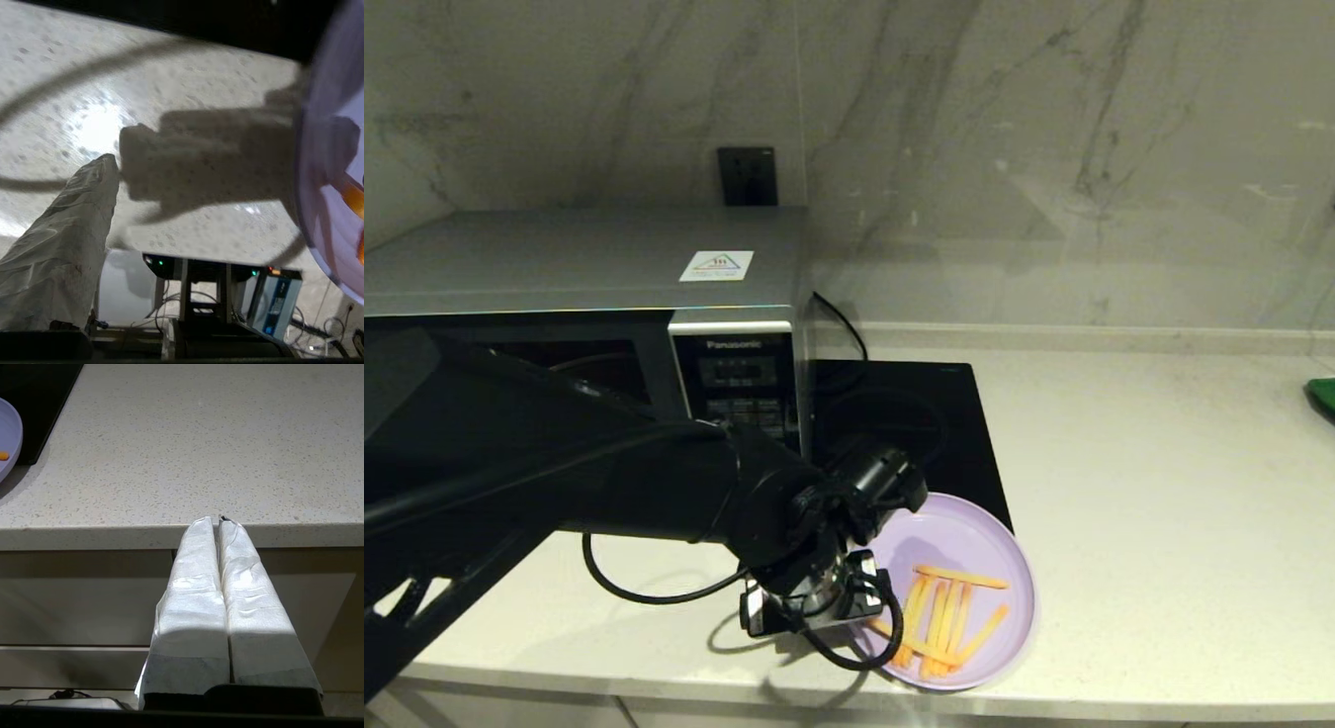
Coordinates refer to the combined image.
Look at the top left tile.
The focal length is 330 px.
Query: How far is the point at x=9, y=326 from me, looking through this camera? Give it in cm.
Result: ~6.5 cm
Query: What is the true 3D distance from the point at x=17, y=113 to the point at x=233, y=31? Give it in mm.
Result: ~93 mm
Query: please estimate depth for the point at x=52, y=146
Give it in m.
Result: ~0.147 m
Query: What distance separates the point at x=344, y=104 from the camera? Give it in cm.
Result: ~13.1 cm
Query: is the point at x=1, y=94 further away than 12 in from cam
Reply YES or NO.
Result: NO
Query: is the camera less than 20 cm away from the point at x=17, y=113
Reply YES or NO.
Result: YES
